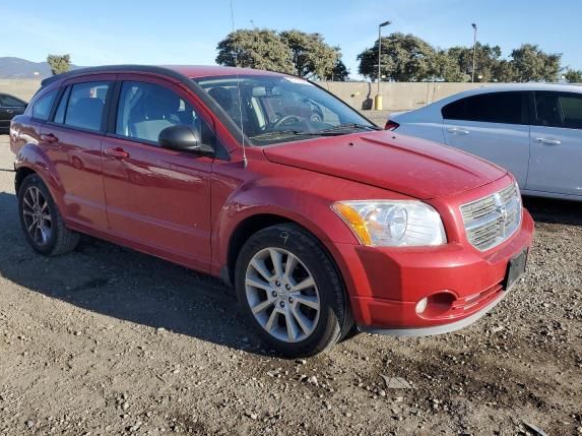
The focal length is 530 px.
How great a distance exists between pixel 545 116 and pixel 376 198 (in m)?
4.28

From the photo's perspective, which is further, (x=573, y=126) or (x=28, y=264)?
(x=573, y=126)

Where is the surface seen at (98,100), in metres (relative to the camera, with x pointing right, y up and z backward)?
(-1.60, 0.98, -4.39)

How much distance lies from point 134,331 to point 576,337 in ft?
9.59

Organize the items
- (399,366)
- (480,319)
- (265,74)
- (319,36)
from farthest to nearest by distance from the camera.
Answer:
(319,36)
(265,74)
(480,319)
(399,366)

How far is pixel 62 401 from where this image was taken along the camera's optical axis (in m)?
2.81

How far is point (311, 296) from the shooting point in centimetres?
308

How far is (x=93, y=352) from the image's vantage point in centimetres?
332

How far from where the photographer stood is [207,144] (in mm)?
3497

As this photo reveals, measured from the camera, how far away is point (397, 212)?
283 centimetres

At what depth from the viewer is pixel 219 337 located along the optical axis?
11.5 feet

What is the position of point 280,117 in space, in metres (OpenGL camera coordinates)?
(-0.07, 0.73, -3.87)

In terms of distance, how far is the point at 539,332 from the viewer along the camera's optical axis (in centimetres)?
355

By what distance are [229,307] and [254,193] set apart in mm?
1129

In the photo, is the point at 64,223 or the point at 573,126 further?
the point at 573,126

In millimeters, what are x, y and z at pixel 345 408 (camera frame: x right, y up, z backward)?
(285, -986, -2756)

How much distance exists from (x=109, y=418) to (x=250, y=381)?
766 mm

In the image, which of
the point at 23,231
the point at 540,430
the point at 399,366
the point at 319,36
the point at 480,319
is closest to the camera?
the point at 540,430

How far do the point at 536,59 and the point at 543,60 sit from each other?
117 centimetres

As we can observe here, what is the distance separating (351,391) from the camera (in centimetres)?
290

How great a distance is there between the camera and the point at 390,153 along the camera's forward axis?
135 inches

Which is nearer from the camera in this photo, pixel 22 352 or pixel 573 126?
pixel 22 352

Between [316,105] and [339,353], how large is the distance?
200 centimetres
